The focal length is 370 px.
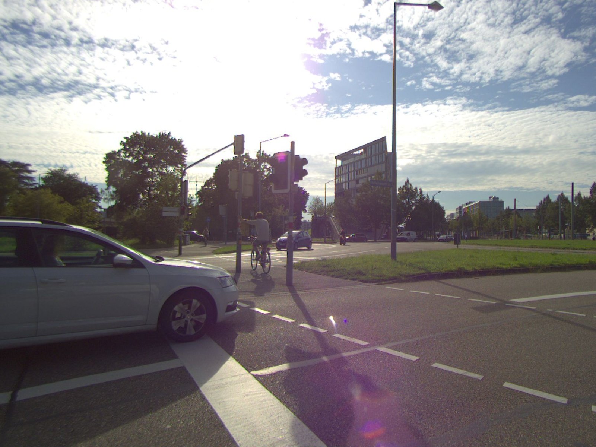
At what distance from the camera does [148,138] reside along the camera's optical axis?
7137 centimetres

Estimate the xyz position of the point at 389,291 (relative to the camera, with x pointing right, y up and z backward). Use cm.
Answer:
(206, -146, -810)

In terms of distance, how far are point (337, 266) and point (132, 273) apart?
25.6 ft

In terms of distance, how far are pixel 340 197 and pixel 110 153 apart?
141 ft

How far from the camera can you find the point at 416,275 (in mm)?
10296

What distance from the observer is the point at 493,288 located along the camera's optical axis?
27.3 ft

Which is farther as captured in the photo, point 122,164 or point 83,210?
point 122,164

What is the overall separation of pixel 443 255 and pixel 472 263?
2.01 m

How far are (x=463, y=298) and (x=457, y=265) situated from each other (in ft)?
14.8

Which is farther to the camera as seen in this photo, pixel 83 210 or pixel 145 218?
pixel 145 218

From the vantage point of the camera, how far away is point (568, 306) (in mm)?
6565

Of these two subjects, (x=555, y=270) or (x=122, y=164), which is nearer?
(x=555, y=270)

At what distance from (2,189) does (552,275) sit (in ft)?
273

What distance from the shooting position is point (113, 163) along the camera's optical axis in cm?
6950

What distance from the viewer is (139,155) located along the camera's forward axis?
67820 millimetres

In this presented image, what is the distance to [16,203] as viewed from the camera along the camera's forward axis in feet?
224

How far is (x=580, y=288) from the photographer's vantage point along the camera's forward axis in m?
8.52

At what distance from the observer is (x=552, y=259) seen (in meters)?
13.2

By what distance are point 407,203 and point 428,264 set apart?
213 ft

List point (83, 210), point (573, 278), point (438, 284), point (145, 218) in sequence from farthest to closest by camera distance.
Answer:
point (145, 218) > point (83, 210) > point (573, 278) > point (438, 284)

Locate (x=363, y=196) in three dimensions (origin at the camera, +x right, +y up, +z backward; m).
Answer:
(12.87, 5.01, -71.09)

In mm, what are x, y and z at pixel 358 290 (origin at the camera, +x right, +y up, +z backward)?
(1366, -1435, -8109)

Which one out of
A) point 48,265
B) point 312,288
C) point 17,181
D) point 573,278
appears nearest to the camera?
point 48,265
